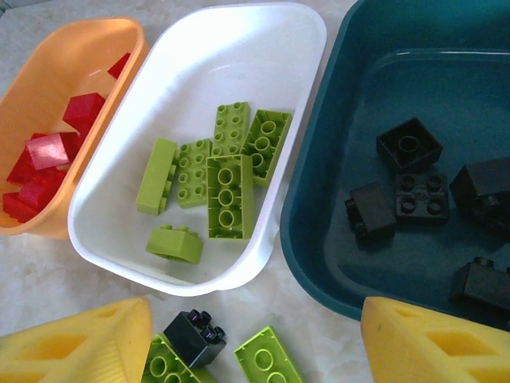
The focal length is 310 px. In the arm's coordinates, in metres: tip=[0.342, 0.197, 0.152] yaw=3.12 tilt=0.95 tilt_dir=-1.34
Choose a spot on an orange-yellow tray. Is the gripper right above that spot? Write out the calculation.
Orange-yellow tray: pixel (76, 44)
Where the gripper would land: (323, 332)
Gap right in the picture ≈ -0.254 m
Gap up in the picture ≈ 0.319 m
Picture right, in the arm's axes = (cos(yaw), sin(yaw)) = (cos(3.12), sin(3.12)) = (-1.000, 0.022)
Picture up, in the arm's axes = (-sin(yaw), cos(yaw)) = (-0.022, -1.000)
Move = gap right × picture right + gap up × picture up = -0.254 × (-1.000, 0.022) + 0.319 × (-0.022, -1.000) = (0.247, -0.325) m
New position = tip + move = (0.342, 0.197) + (0.247, -0.325) = (0.589, -0.128) m
Distance to move = √(0.247² + (-0.325)²) = 0.408 m
Lined up (within 0.02 m)? 0.408 ≥ 0.02, so no
